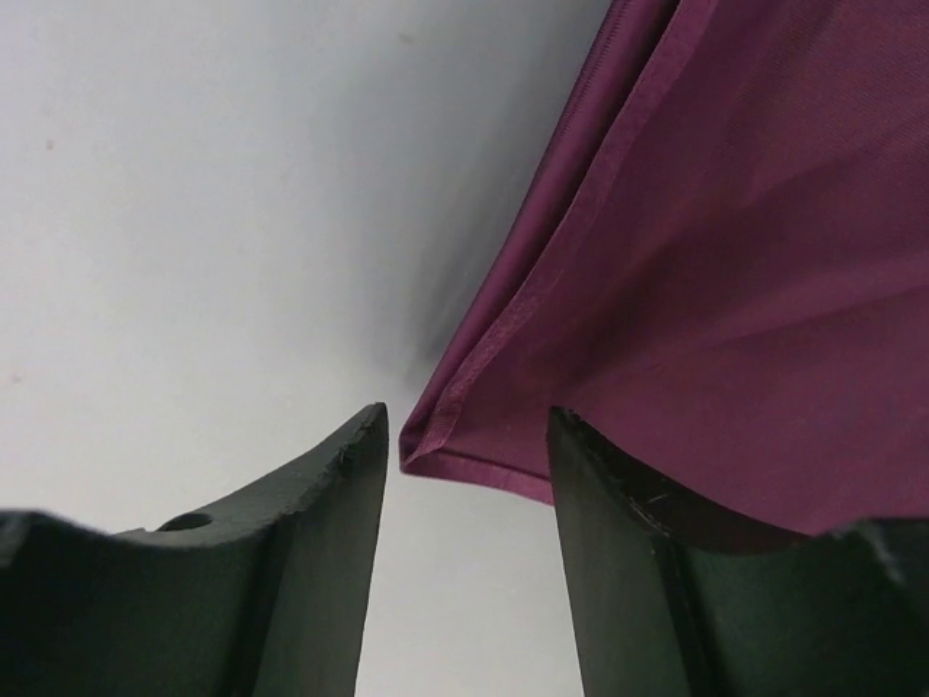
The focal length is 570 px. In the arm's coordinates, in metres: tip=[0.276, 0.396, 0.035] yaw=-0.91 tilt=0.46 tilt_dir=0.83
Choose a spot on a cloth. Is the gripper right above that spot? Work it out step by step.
Cloth: at (707, 282)
Where the gripper would land: (470, 383)
Offset right in the picture ≈ 0.064 m
Offset up in the picture ≈ 0.029 m
Picture right, in the arm's axes = (cos(yaw), sin(yaw)) = (cos(-0.91), sin(-0.91)) = (0.614, -0.790)
Picture up, in the arm's axes = (-sin(yaw), cos(yaw)) = (0.790, 0.614)
Move = offset right × picture right + offset up × picture up = 0.064 × (0.614, -0.790) + 0.029 × (0.790, 0.614) = (0.062, -0.033) m
Target = tip + move = (0.276, 0.396) + (0.062, -0.033) = (0.338, 0.363) m
Distance to move = √(0.062² + (-0.033)²) = 0.070 m
Lined up (within 0.02 m)? 0.070 ≥ 0.02, so no
